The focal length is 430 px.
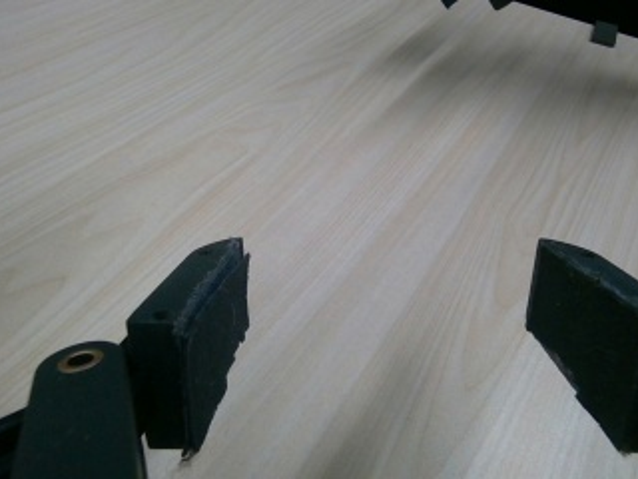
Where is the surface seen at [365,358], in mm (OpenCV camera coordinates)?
(19, 48, 175)

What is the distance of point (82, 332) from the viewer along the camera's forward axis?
181mm

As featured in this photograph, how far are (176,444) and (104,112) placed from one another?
255 mm

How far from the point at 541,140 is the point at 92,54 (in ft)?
1.032

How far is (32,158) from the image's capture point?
246 mm

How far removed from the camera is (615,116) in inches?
11.40

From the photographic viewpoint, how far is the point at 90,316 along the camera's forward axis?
18.6 centimetres

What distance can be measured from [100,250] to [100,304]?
0.098 feet

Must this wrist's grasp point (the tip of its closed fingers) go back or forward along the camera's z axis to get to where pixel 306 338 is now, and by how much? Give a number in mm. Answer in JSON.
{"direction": "forward", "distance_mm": 68}

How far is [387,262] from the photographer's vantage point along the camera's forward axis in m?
0.206

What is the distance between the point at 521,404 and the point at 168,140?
228 mm

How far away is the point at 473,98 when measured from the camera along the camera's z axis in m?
0.298

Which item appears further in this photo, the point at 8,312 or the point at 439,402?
the point at 8,312

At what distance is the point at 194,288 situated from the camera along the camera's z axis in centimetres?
7.9

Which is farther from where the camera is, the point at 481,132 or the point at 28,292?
the point at 481,132

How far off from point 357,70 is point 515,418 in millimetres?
252

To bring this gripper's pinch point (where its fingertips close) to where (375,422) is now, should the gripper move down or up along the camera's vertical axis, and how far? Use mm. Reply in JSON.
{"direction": "down", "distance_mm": 60}

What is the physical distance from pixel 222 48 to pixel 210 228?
0.586 feet

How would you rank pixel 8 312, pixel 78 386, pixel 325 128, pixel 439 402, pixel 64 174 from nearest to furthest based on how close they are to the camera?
pixel 78 386, pixel 439 402, pixel 8 312, pixel 64 174, pixel 325 128

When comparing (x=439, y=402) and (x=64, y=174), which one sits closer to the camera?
(x=439, y=402)

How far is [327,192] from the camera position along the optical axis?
235mm

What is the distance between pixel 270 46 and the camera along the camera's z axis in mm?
334

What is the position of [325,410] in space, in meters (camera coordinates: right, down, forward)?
(0.003, 0.064, 0.161)

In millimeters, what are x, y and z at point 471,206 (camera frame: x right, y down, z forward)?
(83, -18, 230)

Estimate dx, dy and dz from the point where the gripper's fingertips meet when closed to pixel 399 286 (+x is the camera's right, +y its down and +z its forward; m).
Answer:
(0.019, 0.014, 0.084)

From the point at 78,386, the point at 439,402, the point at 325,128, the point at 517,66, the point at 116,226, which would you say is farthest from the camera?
the point at 517,66

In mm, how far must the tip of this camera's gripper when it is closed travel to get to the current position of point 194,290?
53
